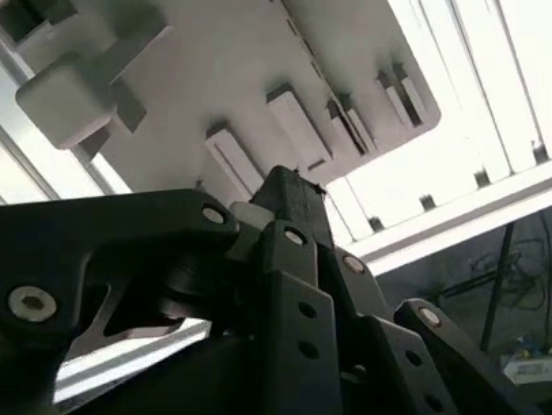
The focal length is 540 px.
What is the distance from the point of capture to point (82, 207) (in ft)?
0.316

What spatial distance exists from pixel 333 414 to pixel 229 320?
0.140 feet

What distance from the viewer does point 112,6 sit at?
0.319m

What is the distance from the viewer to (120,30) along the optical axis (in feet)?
1.067

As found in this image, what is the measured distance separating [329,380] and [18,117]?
34.5cm

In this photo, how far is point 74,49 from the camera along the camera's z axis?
330 mm

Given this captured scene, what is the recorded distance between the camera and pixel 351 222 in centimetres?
40.0

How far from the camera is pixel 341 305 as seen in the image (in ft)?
0.384

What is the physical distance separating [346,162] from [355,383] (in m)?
0.280

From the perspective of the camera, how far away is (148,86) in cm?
34.1

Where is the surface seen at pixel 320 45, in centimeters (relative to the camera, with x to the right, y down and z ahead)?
(2.6, -9.7, 32.8)

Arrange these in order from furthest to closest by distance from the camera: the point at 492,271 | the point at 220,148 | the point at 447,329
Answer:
the point at 492,271 → the point at 220,148 → the point at 447,329

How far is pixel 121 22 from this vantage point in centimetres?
32.3

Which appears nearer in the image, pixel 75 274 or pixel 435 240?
pixel 75 274

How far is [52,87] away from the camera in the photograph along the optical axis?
0.663 feet

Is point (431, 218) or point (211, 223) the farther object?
point (431, 218)

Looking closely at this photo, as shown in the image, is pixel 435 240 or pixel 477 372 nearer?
pixel 477 372

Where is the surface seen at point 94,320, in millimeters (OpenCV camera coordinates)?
(-33, 21, 96)

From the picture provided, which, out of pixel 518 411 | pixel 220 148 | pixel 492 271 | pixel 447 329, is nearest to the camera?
pixel 518 411

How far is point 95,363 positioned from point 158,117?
0.823ft

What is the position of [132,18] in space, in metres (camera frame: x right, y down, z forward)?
(-0.086, -0.113, 0.322)

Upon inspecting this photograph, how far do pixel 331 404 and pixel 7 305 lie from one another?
0.047 meters
